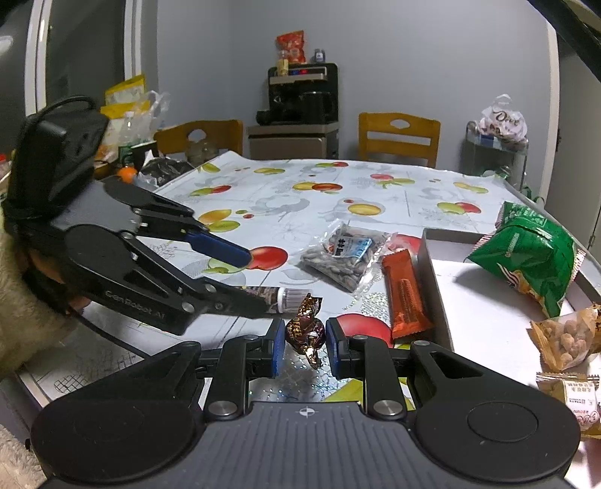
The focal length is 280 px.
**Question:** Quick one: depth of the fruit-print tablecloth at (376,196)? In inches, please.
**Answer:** 19.8

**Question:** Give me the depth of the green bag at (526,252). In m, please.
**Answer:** 0.198

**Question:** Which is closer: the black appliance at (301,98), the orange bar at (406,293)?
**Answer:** orange bar

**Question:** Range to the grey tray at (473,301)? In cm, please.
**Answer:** 23.0

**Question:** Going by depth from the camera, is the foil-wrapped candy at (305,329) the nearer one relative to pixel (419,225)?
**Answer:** Yep.

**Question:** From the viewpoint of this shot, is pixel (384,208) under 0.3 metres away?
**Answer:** Nope.

